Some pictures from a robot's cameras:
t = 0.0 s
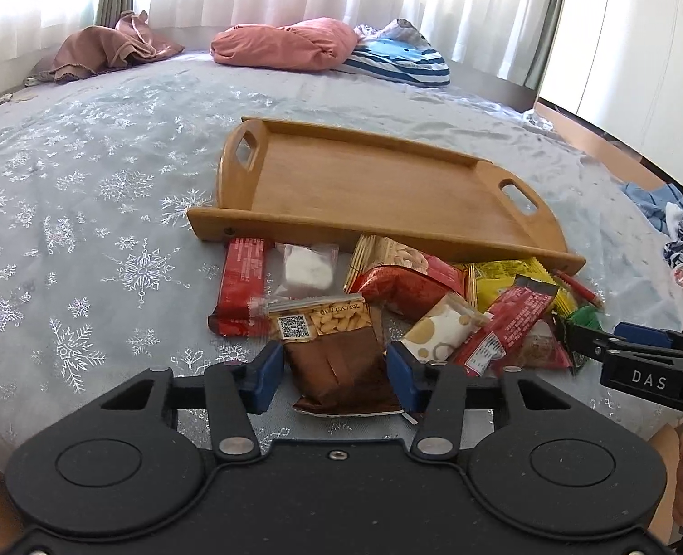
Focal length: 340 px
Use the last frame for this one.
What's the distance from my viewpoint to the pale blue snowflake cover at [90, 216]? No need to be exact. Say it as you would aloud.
twenty-two centimetres
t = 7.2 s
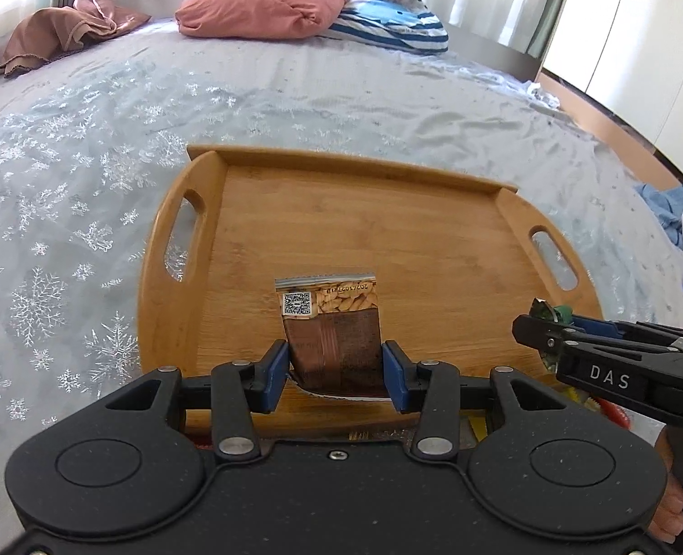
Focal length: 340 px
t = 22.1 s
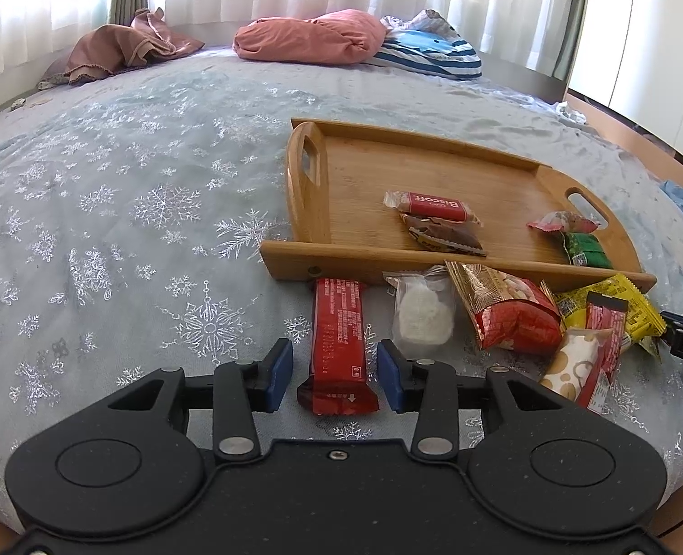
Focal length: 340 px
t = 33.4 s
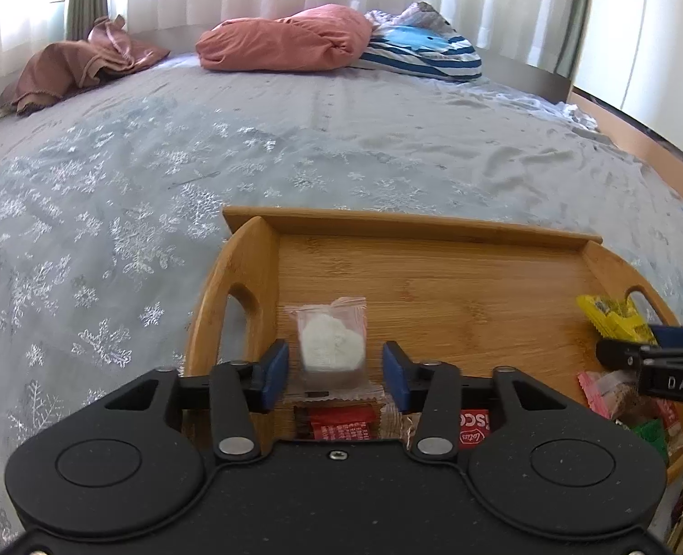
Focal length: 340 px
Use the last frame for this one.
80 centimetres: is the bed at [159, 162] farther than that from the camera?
no
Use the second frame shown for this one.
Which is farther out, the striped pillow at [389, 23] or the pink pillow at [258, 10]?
the striped pillow
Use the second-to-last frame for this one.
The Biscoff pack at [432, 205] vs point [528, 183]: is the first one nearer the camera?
yes
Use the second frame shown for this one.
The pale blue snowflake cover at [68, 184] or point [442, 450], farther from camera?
the pale blue snowflake cover at [68, 184]
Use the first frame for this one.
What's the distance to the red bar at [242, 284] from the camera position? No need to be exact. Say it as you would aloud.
nineteen centimetres
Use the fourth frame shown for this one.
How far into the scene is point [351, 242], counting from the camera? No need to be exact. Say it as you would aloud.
twenty-five centimetres
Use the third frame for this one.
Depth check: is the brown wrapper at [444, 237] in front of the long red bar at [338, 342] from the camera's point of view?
no
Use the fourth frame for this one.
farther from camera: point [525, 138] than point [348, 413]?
yes
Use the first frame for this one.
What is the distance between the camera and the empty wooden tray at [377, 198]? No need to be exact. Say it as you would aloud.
thirty-two centimetres
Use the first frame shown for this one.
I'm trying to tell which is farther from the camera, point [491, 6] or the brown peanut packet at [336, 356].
point [491, 6]
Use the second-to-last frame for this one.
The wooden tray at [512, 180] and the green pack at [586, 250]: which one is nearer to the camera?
the green pack
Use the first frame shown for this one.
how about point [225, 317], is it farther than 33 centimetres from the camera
no
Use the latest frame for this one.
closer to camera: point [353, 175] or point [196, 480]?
point [196, 480]
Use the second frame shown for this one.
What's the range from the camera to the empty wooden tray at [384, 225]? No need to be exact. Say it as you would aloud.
twenty-nine centimetres
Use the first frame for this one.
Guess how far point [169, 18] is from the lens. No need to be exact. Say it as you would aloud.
one hundred sixteen centimetres
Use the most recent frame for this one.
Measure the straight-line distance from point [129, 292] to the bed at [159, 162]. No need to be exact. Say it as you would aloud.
twenty-one centimetres
